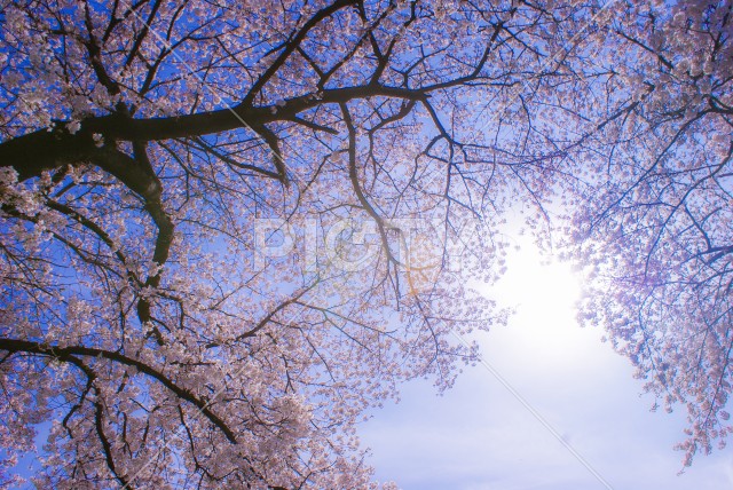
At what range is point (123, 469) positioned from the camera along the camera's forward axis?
5.27 m

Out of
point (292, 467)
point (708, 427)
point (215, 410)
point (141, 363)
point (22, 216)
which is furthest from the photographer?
point (708, 427)

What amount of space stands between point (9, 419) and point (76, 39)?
577cm

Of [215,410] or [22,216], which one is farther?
[215,410]

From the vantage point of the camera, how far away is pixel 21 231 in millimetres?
3623

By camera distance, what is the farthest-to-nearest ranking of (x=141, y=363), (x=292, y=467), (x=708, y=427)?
(x=708, y=427) → (x=292, y=467) → (x=141, y=363)

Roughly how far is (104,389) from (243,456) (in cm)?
187

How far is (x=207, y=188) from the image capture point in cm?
705

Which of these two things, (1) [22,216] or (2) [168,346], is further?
(2) [168,346]

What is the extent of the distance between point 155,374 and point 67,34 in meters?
4.23

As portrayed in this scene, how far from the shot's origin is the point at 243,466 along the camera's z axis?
211 inches

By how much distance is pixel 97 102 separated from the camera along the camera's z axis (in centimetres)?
414

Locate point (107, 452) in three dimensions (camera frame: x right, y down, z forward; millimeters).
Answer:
(-2966, 2377, 4754)

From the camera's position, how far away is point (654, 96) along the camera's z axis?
17.3 feet

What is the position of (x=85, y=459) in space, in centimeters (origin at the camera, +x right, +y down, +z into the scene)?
(-389, 297, 575)

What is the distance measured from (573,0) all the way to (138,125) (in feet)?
18.2

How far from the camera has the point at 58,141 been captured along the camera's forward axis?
422 centimetres

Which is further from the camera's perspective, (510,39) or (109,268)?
(510,39)

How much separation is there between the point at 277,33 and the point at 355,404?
8.23 meters

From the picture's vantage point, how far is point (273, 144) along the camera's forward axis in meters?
5.41

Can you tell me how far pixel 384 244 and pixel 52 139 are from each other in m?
4.26

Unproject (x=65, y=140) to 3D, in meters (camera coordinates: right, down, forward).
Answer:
(-3.08, -1.08, 4.27)

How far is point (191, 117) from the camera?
4605mm
